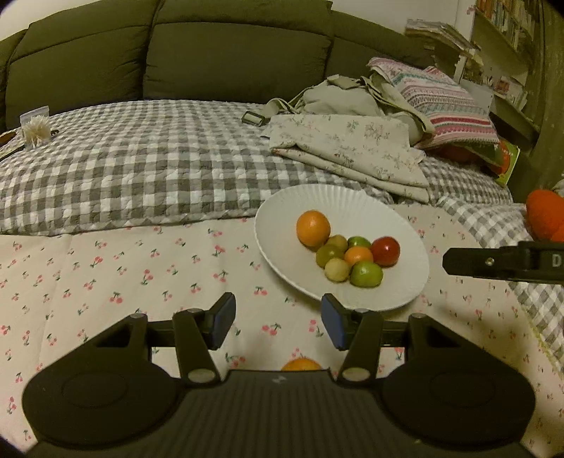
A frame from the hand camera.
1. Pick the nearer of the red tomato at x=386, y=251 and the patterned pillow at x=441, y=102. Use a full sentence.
Of the red tomato at x=386, y=251 and the patterned pillow at x=441, y=102, nearest the camera position is the red tomato.
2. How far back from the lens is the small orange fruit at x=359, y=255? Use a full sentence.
The small orange fruit at x=359, y=255 lies at roughly 27.7 cm from the camera.
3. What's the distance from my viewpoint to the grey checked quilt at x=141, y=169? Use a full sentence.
Looking through the camera, the grey checked quilt at x=141, y=169 is about 30.7 cm away.
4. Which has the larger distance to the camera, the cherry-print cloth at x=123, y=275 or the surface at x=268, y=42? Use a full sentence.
Of the two, the cherry-print cloth at x=123, y=275 and the surface at x=268, y=42, the farther is the surface at x=268, y=42.
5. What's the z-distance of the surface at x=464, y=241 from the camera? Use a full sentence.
The surface at x=464, y=241 sits 34.6 cm from the camera.
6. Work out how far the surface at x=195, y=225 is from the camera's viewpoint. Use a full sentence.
By my estimate, the surface at x=195, y=225 is 31.8 cm from the camera.
